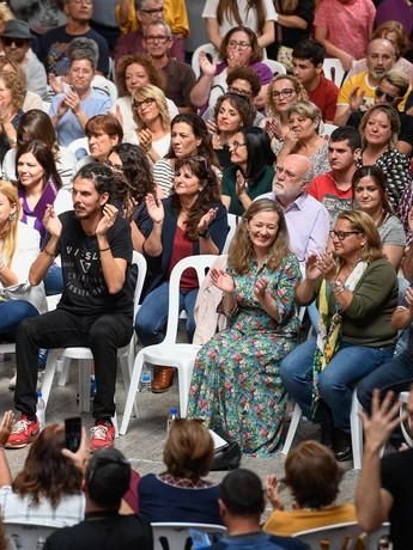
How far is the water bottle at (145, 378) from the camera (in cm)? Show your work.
Opposite edges: (145, 365), (141, 391)
Actual size: about 16.4 cm
Size in the image = sqrt((145 - 141)^2 + (391 - 365)^2) = 26 px
Focal length: about 2610 px
Depth = focal length * actual size / size in the image = 2610 * 16.4 / 26 = 1646.3 cm
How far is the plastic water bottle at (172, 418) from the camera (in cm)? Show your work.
Opposite edges: (173, 407), (169, 430)
Actual size: about 13.1 cm
Size in the image = sqrt((173 - 169)^2 + (430 - 407)^2) = 23 px
Depth = focal length * actual size / size in the image = 2610 * 13.1 / 23 = 1486.6 cm
